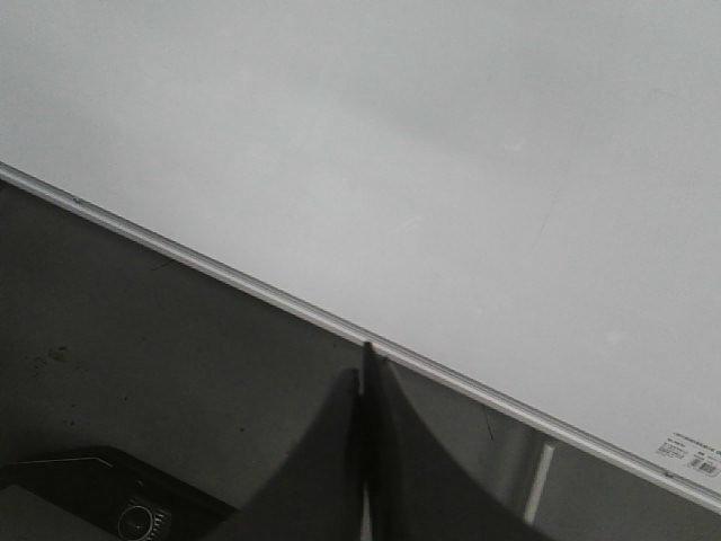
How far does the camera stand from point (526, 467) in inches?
42.75

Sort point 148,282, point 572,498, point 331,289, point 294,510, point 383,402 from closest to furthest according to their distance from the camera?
point 294,510 → point 383,402 → point 331,289 → point 572,498 → point 148,282

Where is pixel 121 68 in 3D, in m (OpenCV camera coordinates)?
(-0.169, -0.135, 0.400)

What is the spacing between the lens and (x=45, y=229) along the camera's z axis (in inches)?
46.81

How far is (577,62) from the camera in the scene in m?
0.301

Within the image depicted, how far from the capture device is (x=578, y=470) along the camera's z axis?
104.9 centimetres

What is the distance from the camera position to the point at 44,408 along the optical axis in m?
1.052

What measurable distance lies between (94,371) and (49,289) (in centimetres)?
20.4

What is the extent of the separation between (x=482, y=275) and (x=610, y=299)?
8.3 cm

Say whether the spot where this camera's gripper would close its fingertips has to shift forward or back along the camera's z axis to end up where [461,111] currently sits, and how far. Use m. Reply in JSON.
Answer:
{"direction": "forward", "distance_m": 0.219}

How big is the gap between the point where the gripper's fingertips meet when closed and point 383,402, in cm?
2.4

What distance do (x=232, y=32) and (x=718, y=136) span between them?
0.290m

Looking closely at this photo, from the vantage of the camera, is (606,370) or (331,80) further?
(606,370)

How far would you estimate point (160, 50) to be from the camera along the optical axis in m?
0.382

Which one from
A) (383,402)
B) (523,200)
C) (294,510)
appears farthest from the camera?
(523,200)

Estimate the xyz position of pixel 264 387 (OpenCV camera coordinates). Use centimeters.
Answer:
(-18.5, 25.7, 110.3)

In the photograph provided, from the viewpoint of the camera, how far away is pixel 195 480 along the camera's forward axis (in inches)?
40.34

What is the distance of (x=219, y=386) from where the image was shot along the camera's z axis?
3.601 ft

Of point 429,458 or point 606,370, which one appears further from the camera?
point 606,370

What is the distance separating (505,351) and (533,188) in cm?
13.5

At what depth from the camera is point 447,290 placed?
0.408m

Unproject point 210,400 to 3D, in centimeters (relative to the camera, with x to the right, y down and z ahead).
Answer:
(-28.7, 27.8, 108.5)

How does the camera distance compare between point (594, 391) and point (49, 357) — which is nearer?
point (594, 391)

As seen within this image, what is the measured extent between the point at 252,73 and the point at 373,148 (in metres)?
0.094

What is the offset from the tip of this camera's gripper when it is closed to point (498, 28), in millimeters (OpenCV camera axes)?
(74, -157, 189)

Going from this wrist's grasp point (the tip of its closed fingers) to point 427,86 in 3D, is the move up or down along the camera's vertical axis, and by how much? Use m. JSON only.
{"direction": "up", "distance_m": 0.135}

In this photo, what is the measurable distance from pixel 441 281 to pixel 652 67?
18.8 centimetres
